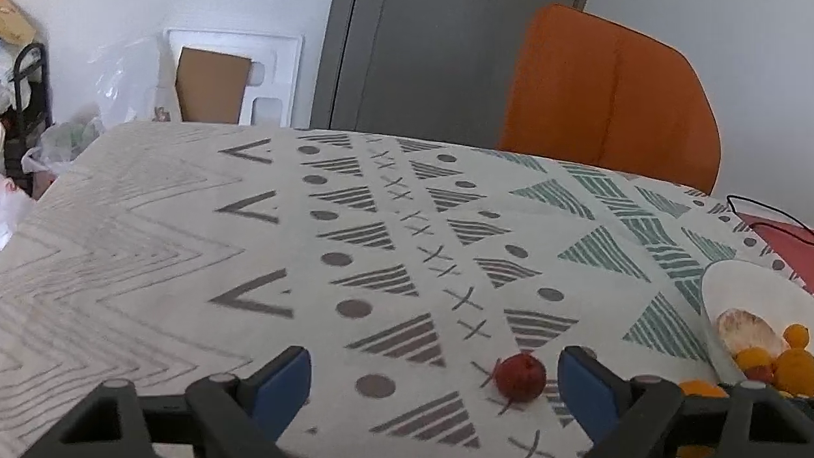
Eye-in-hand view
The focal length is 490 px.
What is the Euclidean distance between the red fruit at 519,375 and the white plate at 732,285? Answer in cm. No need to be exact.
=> 21
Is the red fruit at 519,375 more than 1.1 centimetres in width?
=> Yes.
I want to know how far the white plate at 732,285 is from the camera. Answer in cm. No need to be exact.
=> 32
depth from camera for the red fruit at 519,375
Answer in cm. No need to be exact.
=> 22
